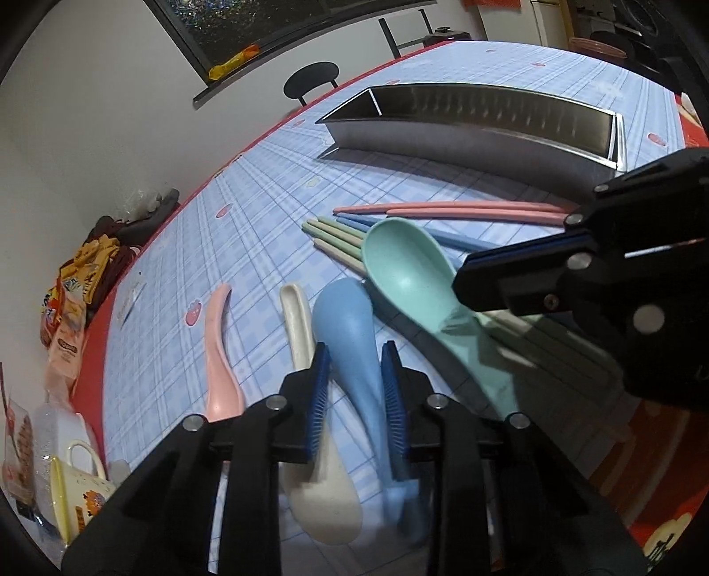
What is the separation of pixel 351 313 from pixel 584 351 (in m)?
0.113

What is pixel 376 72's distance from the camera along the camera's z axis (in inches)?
18.26

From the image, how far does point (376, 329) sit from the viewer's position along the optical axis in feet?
0.464

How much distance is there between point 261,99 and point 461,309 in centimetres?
127.5

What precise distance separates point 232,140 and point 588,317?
129.6 cm

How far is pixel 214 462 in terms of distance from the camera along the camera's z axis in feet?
0.191

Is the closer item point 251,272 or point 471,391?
point 471,391

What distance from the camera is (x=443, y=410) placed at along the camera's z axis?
0.072 metres

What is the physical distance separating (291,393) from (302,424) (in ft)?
0.055

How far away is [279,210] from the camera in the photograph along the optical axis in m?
0.253

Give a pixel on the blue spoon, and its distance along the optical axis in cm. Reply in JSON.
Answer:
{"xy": [349, 328], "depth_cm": 12.4}

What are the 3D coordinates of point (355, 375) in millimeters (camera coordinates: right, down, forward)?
(0, 40, 115)

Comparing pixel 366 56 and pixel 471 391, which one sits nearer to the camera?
pixel 471 391

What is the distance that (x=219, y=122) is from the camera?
92.1 cm

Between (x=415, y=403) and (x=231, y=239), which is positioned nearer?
(x=415, y=403)

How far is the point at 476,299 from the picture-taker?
90 mm

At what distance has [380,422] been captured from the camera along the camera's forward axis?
10.5cm

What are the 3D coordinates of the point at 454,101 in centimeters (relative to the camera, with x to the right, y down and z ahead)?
(9.9, -18.0, 21.2)
